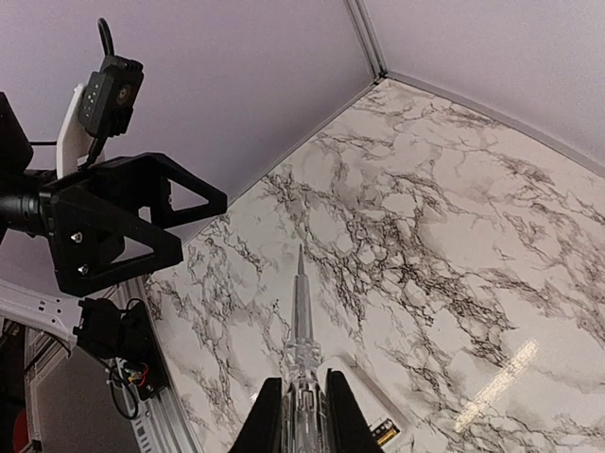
point (x=103, y=137)-point (x=536, y=440) closer to camera = point (x=103, y=137)
distance camera to point (x=161, y=135) = 56.4 cm
point (x=72, y=365) distance from lens = 59.3 cm
lens-to-point (x=217, y=284) distance = 54.3 cm
